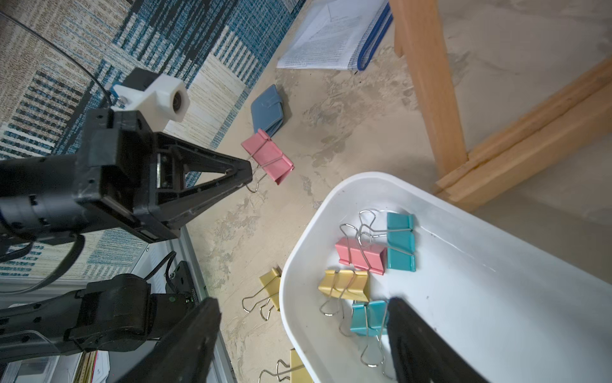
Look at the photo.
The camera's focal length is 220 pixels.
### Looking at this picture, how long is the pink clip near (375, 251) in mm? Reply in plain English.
Maybe 53 mm.

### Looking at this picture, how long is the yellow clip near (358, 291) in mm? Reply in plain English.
Maybe 54 mm.

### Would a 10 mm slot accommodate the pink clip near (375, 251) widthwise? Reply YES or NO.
NO.

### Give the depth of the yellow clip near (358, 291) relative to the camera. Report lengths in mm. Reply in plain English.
About 215 mm.

